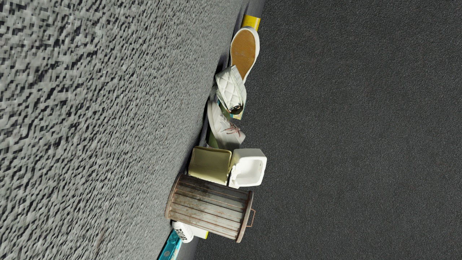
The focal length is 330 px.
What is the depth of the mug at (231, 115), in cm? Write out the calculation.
Edges: (217, 103), (243, 112)
Actual span: about 11.0 cm
Span in pixels = sqrt((243 - 217)^2 + (112 - 103)^2) = 28 px
Depth = focal length * actual span / span in pixels = 330 * 11.0 / 28 = 129.6 cm
